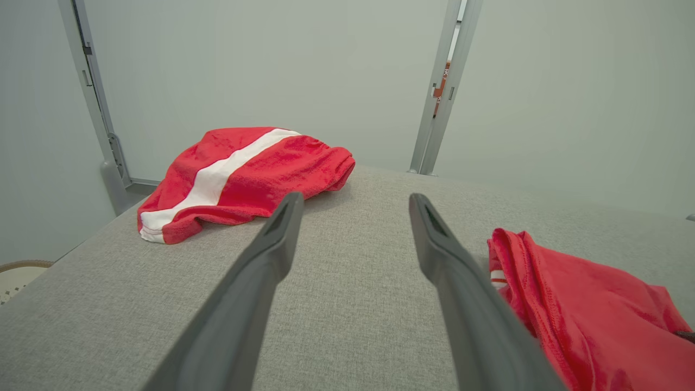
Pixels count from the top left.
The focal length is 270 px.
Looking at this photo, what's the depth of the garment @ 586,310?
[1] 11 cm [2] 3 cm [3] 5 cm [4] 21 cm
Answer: [4] 21 cm
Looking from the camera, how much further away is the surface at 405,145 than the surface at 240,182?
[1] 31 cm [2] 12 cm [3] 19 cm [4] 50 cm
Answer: [4] 50 cm
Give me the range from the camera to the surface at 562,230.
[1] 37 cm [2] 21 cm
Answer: [1] 37 cm
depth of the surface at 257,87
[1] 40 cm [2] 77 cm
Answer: [2] 77 cm
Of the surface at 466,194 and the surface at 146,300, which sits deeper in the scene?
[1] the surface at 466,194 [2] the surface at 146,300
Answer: [1] the surface at 466,194
